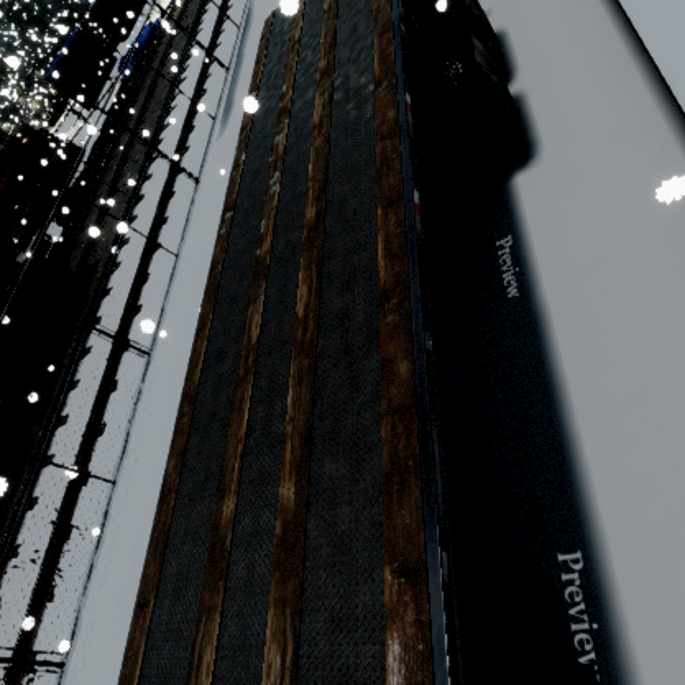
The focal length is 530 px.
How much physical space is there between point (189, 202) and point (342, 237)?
25.1ft

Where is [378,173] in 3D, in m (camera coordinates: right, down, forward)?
(0.22, -1.06, 3.33)

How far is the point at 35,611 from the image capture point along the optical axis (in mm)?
6425

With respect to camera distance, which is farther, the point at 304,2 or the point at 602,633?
the point at 304,2

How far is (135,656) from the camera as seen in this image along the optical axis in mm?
2828

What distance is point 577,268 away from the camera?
3951 mm

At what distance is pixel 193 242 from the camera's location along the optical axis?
9.18 m

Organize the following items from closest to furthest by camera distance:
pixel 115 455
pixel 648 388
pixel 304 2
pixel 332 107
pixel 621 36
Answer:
pixel 648 388
pixel 332 107
pixel 621 36
pixel 304 2
pixel 115 455

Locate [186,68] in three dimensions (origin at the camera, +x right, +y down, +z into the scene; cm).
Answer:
(-493, -857, 1628)

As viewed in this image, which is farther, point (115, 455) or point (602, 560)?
point (115, 455)

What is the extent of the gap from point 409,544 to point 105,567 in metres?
5.51

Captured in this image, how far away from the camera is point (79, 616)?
5943mm

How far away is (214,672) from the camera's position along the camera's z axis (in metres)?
2.39

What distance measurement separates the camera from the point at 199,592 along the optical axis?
107 inches

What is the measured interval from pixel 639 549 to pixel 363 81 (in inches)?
144

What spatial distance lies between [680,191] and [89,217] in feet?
58.8

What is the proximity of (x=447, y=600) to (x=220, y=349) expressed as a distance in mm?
2461

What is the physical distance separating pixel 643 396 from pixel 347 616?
2.26m

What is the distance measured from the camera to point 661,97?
4125 mm

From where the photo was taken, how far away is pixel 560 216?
4.27 metres

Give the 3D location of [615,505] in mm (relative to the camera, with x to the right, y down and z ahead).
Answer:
(1543, 928, 3072)

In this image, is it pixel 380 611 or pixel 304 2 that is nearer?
pixel 380 611

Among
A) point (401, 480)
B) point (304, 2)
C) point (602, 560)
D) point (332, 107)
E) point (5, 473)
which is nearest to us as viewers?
point (401, 480)
